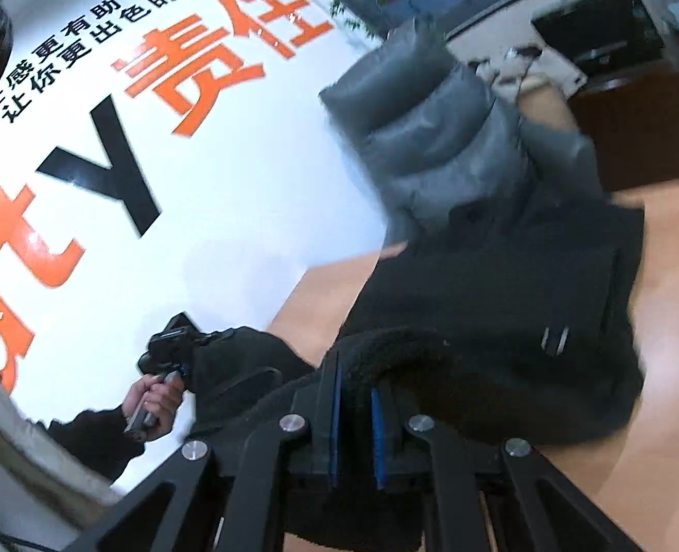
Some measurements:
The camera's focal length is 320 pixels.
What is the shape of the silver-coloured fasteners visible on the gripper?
The silver-coloured fasteners are round.
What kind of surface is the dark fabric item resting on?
It is resting on a smooth, light orange-brown surface.
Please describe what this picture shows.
A black two-jawed gripper holds part of a dark fabric item, with a grey padded jacket behind it, a hand gripping a black device at the left, and a white wall bearing large orange and black characters.
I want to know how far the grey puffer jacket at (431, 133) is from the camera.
967 mm
